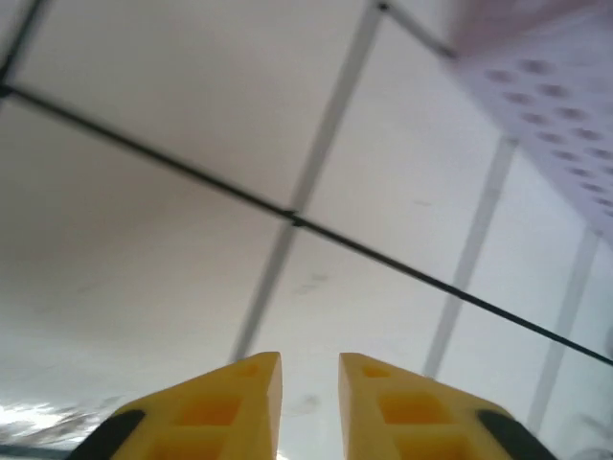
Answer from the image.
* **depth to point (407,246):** 0.176 m
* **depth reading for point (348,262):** 0.163 m
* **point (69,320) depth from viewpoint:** 0.118 m
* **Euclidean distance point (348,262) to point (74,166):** 0.106 m
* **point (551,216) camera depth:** 0.223 m
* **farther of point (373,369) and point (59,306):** Point (59,306)
